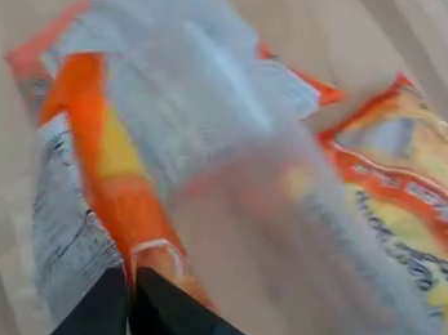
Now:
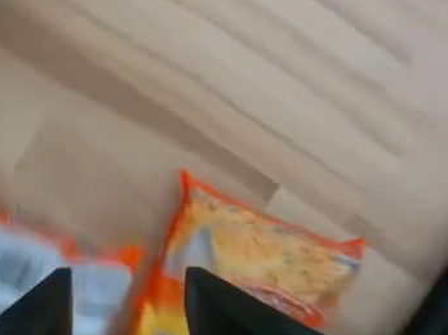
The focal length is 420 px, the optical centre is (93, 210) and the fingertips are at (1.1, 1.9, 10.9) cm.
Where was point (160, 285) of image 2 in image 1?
[327, 151]
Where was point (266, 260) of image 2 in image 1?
out of view
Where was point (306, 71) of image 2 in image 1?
out of view
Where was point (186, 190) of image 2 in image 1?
[396, 85]
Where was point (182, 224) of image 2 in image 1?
[377, 109]
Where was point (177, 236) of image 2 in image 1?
[366, 118]
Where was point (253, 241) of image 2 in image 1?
out of view
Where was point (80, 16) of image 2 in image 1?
out of view
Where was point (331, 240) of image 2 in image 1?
out of view
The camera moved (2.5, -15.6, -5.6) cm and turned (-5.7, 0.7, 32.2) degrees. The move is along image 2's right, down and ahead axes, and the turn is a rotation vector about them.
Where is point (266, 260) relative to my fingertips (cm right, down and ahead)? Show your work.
In image 1: out of view, so can't triangulate
Depth ≈ 24.8 cm
Right of the camera = (x - centre x) * depth / focal length = (266 - 93) * 24.8 / 420 = 10.2 cm
Down from the camera = (y - centre y) * depth / focal length = (260 - 210) * 24.8 / 420 = 3.0 cm
Offset = (right, down, depth) - fingertips = (10.2, 3.0, 24.8) - (1.1, 1.9, 10.9) = (9.1, 1.1, 13.9) cm
Would the fingertips close on that exact spot? no
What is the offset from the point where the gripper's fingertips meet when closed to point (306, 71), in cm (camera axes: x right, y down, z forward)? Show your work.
In image 1: out of view, so can't triangulate
Depth ≈ 27.8 cm
Right of the camera = (x - centre x) * depth / focal length = (306 - 93) * 27.8 / 420 = 14.1 cm
Down from the camera = (y - centre y) * depth / focal length = (71 - 210) * 27.8 / 420 = -9.2 cm
Offset = (right, down, depth) - fingertips = (14.1, -9.2, 27.8) - (1.1, 1.9, 10.9) = (13.0, -11.1, 16.9) cm
Would the fingertips close on that exact spot? no
